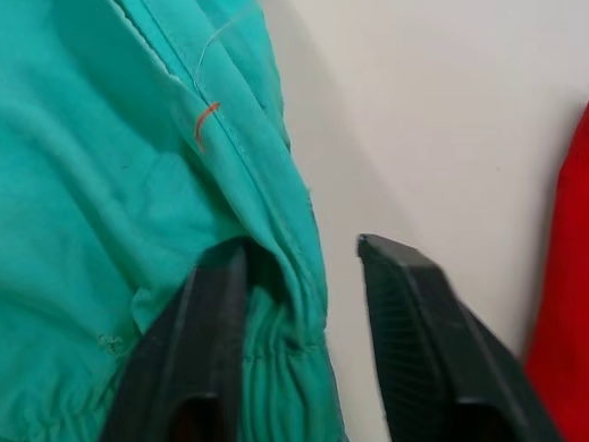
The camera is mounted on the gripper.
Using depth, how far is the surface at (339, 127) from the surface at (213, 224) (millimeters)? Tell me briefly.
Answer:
The surface at (339, 127) and the surface at (213, 224) sit about 89 millimeters from each other.
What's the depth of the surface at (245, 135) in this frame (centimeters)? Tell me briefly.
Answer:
The depth of the surface at (245, 135) is 9.5 centimeters.
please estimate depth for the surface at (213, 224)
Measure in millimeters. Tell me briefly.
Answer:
In this image, the depth of the surface at (213, 224) is roughly 103 millimeters.
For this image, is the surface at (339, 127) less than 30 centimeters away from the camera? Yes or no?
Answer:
Yes.
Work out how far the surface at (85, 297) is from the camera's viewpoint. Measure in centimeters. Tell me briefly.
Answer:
Looking through the camera, the surface at (85, 297) is about 9.4 centimeters away.
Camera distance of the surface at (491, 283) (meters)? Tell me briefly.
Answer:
The depth of the surface at (491, 283) is 0.140 meters.
